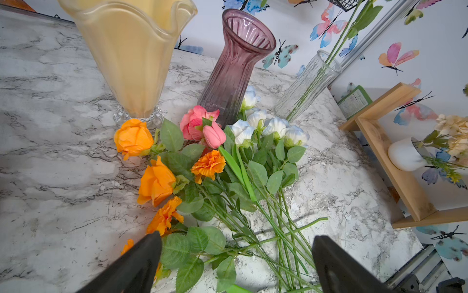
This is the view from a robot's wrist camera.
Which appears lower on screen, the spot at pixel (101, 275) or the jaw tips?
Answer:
the spot at pixel (101, 275)
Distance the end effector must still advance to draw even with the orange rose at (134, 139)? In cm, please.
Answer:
19.5
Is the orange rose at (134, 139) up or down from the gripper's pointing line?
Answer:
down
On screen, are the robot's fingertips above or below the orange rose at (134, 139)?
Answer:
below
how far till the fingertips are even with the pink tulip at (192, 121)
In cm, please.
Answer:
25.3
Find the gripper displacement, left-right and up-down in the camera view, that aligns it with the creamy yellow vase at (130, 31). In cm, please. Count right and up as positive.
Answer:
(-10.7, +11.3)
